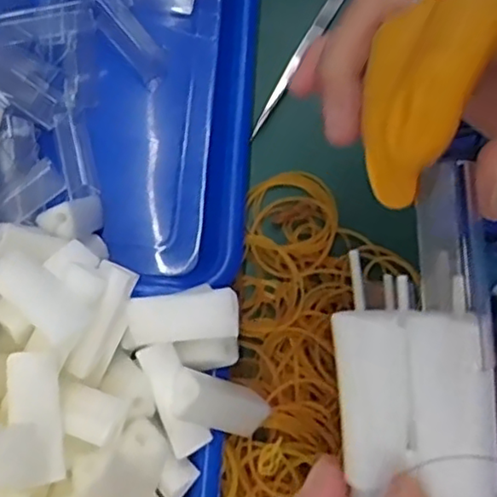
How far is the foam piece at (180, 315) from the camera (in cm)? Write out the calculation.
Edges: (126, 324), (238, 311)
Real size: about 4.7 cm
Size in the image = sqrt((238 - 126)^2 + (324 - 311)^2) = 113 px
Focal length: about 640 px
Distance from the camera = focal length * real size / size in the image = 640 * 4.7 / 113 = 26.6 cm
